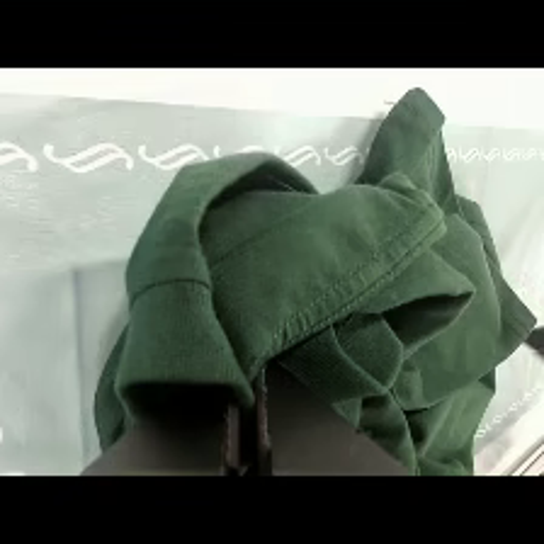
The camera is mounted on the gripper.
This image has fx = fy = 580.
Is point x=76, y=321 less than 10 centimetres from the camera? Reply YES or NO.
NO
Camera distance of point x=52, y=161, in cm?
18.2
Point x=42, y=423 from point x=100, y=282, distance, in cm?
5.0
